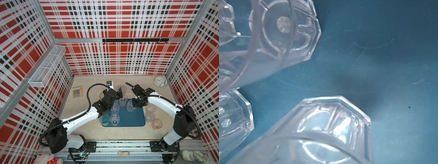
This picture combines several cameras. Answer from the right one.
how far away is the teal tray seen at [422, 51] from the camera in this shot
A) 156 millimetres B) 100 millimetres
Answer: A
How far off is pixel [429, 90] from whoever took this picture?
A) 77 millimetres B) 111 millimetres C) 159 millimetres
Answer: C
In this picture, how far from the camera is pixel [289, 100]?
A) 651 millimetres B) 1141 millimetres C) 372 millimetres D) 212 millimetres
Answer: D
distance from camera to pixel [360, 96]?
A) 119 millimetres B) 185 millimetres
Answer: B
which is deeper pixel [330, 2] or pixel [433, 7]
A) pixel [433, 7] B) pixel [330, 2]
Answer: B
